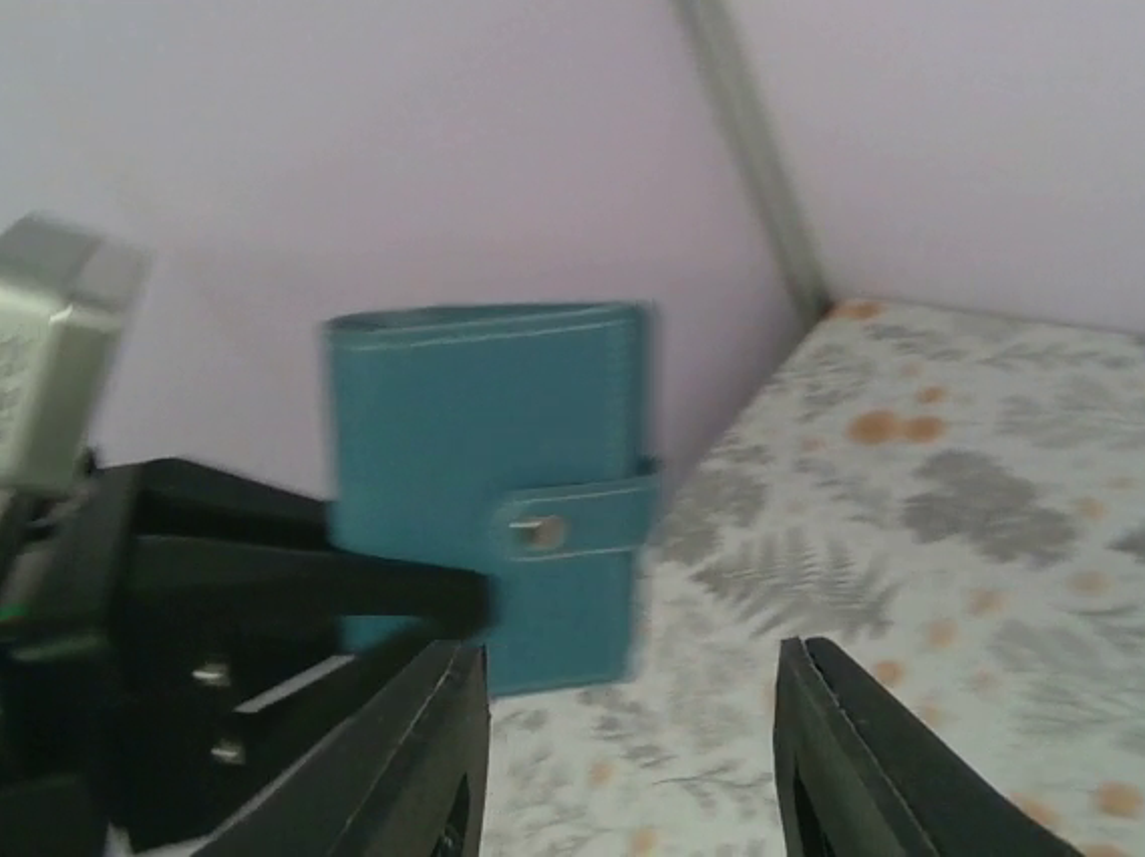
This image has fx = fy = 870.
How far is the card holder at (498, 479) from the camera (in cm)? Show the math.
Actual span ≈ 7.7 cm
Edge pixels: (334, 503), (658, 496)
Span in pixels = sqrt((658 - 334)^2 + (503 - 496)^2) = 324 px
Distance from the camera = focal length * actual span / span in pixels = 870 * 7.7 / 324 = 20.7 cm
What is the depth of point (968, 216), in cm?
69.0
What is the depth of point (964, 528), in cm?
59.3
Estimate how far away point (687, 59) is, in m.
0.714
